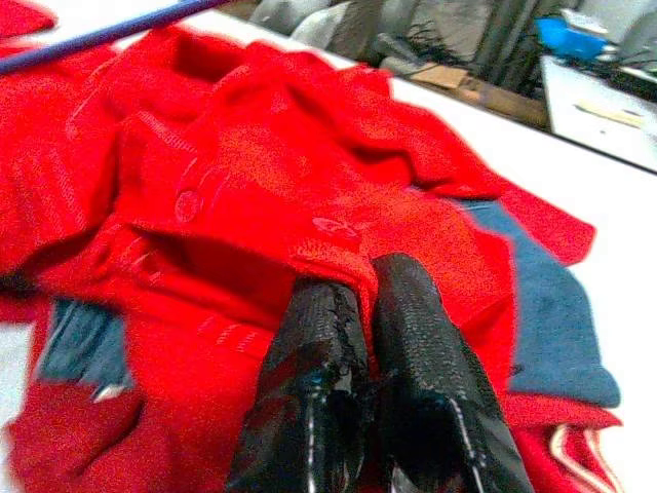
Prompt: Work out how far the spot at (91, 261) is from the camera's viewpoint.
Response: 15.6 cm

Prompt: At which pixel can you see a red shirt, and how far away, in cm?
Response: (236, 184), 11.5 cm

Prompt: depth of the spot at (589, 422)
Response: 20.8 cm

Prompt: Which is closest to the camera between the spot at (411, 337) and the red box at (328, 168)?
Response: I'd need a view that shows the red box, and this one doesn't.

